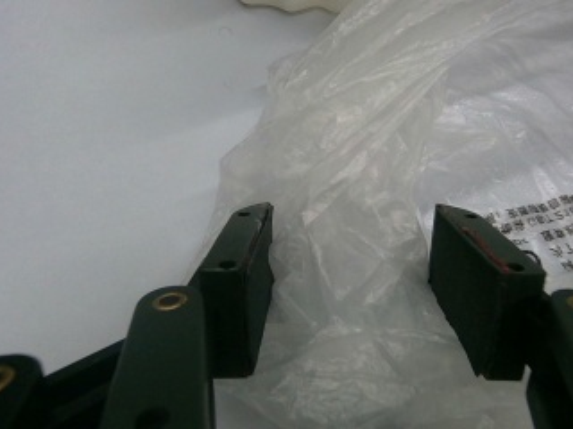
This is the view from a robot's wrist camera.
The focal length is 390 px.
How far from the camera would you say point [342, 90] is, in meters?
0.140 m
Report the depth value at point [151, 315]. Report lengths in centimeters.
6.3 cm
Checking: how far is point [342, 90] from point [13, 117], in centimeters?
12.2 cm
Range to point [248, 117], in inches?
5.7 in
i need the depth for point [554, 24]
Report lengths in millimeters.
161 mm
